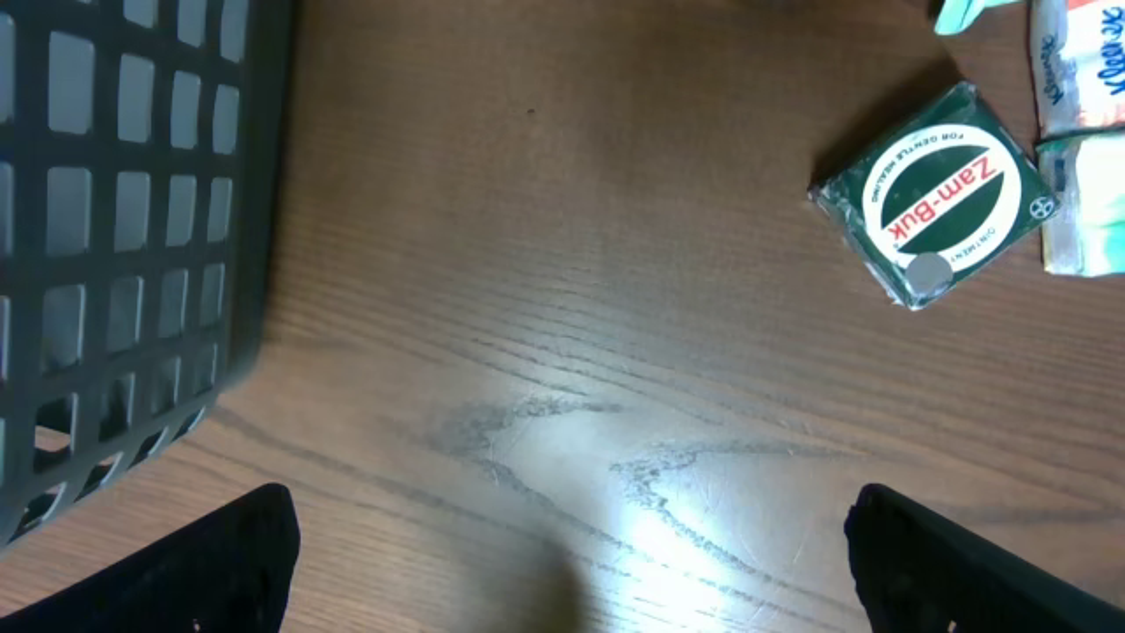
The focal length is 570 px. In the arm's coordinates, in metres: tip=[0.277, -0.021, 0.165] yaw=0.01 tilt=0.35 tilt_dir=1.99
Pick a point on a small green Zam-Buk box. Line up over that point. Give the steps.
Small green Zam-Buk box: pixel (939, 196)
Going straight down, the gripper lands at: (620, 337)
Error right in the image ≈ 0.121 m
Error up in the image ≈ 0.063 m
Image right, in the arm's axes = (cos(yaw), sin(yaw)) = (cos(0.01), sin(0.01)) = (1.000, 0.010)
Image up, in the arm's axes = (-sin(yaw), cos(yaw)) = (-0.010, 1.000)
Move = error right · image right + error up · image up = 0.121 · (1.000, 0.010) + 0.063 · (-0.010, 1.000) = (0.120, 0.064) m
New position = tip + move = (0.277, -0.021) + (0.120, 0.064) = (0.397, 0.043) m
Length of the move = √(0.120² + 0.064²) = 0.136 m
Lined up before moving (within 0.02 m)? 0.136 ≥ 0.02, so no
